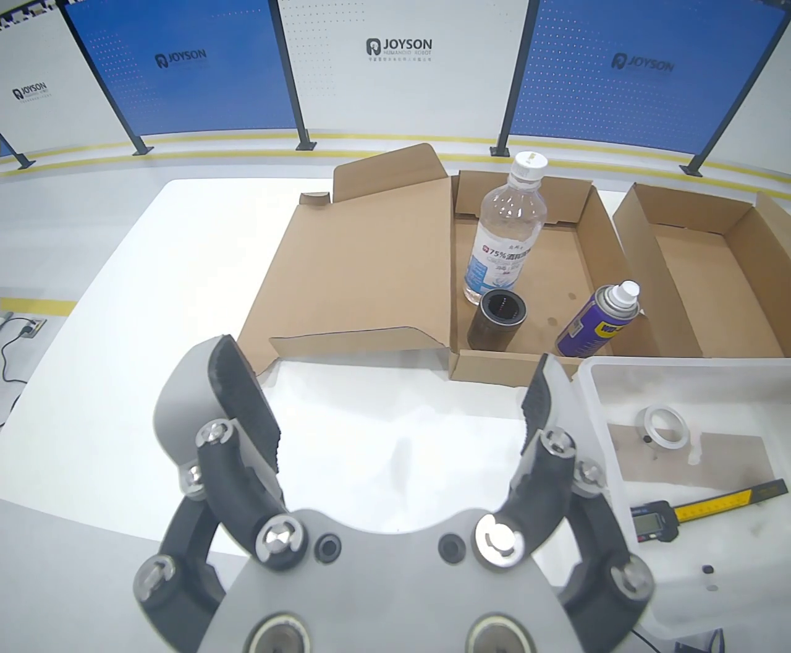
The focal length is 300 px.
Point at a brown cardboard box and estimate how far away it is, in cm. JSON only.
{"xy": [709, 264], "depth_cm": 43.3}
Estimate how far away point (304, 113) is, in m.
2.119
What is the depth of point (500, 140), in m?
2.069
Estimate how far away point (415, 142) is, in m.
2.194
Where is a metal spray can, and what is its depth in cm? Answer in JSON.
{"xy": [610, 307], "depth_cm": 28.0}
